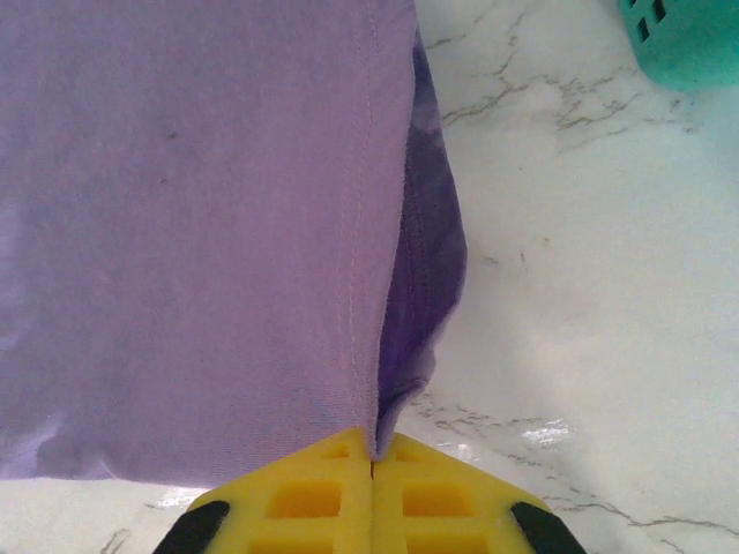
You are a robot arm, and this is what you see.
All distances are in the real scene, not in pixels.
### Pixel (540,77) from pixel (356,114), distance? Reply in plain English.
It's about 2.5 inches.

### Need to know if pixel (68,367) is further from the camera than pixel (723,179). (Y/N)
Y

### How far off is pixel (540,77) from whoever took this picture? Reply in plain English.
6.0 inches from the camera.

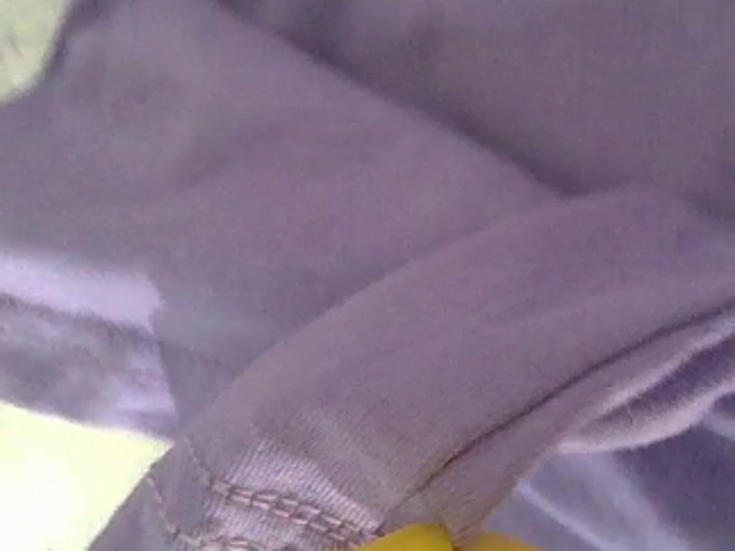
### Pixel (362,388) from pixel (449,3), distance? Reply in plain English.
It's about 2.8 inches.

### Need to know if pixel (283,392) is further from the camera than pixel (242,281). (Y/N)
N

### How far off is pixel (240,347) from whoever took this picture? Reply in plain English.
5.7 inches from the camera.

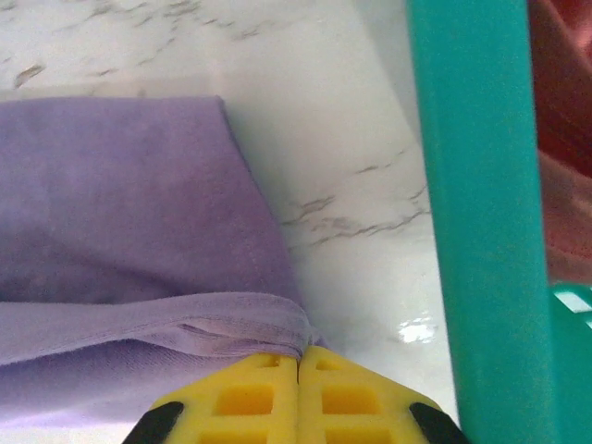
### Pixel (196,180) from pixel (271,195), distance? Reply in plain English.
It's about 1.2 inches.

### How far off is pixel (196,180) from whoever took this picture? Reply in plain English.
5.5 inches from the camera.

